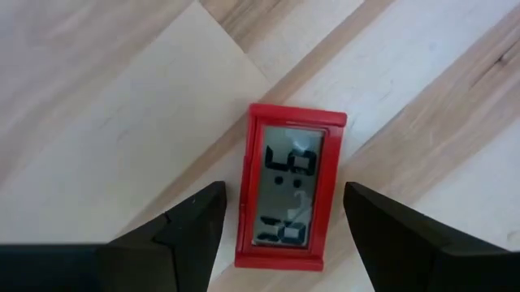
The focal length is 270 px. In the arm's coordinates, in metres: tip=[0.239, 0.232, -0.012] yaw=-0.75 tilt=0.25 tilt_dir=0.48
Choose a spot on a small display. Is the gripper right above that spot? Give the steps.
Small display: at (291, 148)
Spot straight below the gripper: (285, 192)
Offset right in the image ≈ 0.001 m
Offset up in the image ≈ 0.018 m
Image right, in the arm's axes = (cos(yaw), sin(yaw)) = (cos(-0.75), sin(-0.75)) = (0.732, -0.682)
Image up, in the arm's axes = (-sin(yaw), cos(yaw)) = (0.682, 0.732)
Move = offset right × image right + offset up × image up = 0.001 × (0.732, -0.682) + 0.018 × (0.682, 0.732) = (0.013, 0.012) m
Goal = tip + move = (0.239, 0.232) + (0.013, 0.012) = (0.252, 0.244) m
Length of the move = √(0.013² + 0.012²) = 0.018 m
Lined up (within 0.02 m)? 0.018 < 0.02, so yes
